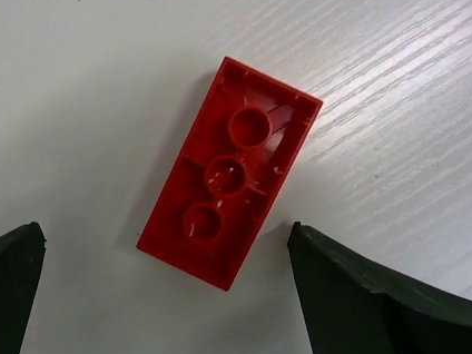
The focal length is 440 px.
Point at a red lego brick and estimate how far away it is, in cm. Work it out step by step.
Position in the image: (253, 123)
Edge pixels: (182, 268), (274, 79)
Size in pixels = sqrt((274 - 182)**2 + (268 - 79)**2) = 210 px
Physical size ~ 6.5 cm
Distance = focal length * physical size / size in pixels = 440 * 6.5 / 210 = 13.6 cm
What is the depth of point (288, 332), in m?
0.155
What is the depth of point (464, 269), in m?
0.147
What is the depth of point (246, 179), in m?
0.133
